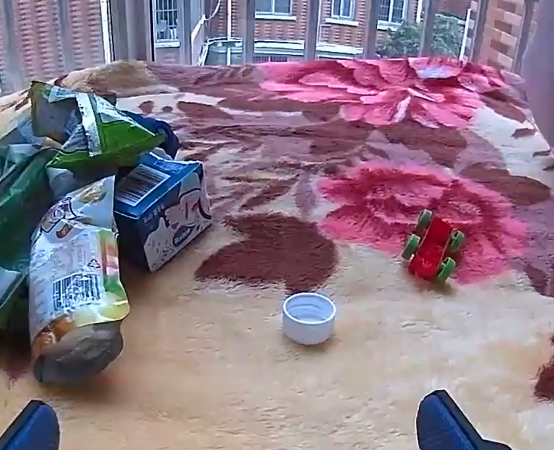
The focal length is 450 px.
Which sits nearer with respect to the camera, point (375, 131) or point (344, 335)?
point (344, 335)

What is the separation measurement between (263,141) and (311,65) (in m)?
0.248

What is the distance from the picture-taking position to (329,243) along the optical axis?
34.3cm

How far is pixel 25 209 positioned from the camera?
0.260 meters

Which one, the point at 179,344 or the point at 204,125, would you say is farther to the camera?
the point at 204,125

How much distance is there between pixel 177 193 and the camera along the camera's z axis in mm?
302

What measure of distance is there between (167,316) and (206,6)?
2.061ft

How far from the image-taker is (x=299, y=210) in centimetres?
37.3

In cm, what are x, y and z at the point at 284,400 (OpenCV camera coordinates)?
(0.5, 8.7, 21.1)

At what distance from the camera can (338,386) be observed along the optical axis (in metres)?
0.222

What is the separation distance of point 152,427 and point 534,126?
2.180ft

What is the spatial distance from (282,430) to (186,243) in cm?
17.4

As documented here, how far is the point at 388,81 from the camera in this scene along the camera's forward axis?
638mm

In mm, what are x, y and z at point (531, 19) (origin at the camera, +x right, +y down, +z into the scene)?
(530, -439, 739)

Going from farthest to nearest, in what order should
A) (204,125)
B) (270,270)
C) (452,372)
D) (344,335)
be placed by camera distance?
1. (204,125)
2. (270,270)
3. (344,335)
4. (452,372)

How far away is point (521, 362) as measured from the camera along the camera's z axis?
23.4cm

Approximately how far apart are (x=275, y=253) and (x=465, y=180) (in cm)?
24.3

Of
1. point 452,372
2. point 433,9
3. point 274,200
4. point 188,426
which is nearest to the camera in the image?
point 188,426

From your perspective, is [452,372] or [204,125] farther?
[204,125]

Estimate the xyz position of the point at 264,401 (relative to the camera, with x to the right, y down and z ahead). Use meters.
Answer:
(-0.005, 0.087, 0.209)

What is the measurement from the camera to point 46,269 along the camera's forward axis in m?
0.219

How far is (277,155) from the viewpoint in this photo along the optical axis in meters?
0.452

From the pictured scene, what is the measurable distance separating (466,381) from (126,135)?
0.878 ft
